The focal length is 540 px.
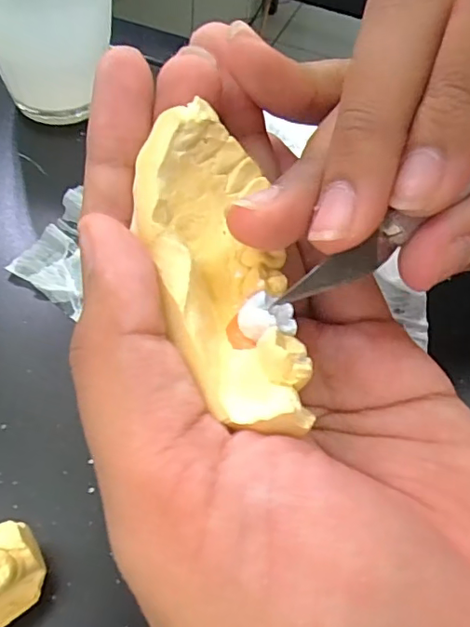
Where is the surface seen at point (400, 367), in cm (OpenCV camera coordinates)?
(3.5, 1.1, 11.6)

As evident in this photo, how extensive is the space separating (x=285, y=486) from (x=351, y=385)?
0.136ft

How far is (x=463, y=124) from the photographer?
0.290 feet

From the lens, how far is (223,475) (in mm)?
79

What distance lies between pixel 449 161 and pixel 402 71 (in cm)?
1.8

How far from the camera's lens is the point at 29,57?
223mm

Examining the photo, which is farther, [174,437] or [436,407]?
[436,407]

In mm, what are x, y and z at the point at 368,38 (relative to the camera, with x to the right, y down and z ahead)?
(24, -50, 96)

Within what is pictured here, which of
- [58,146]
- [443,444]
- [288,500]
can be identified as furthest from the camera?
[58,146]

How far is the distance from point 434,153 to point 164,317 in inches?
2.14

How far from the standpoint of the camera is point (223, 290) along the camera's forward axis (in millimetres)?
108

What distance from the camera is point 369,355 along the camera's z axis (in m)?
0.117

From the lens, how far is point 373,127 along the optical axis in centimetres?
9.3

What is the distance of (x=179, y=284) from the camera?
98 mm

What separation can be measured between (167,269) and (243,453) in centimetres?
3.6

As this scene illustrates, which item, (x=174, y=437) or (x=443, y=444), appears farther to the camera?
(x=443, y=444)

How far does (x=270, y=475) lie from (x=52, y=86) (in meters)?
0.222

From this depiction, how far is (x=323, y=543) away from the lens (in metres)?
0.075

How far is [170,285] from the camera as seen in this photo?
3.88 inches

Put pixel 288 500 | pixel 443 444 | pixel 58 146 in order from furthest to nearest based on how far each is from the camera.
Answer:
1. pixel 58 146
2. pixel 443 444
3. pixel 288 500

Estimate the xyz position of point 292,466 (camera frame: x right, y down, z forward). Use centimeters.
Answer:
(0.8, 2.2, 8.2)

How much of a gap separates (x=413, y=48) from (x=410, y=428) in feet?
0.235
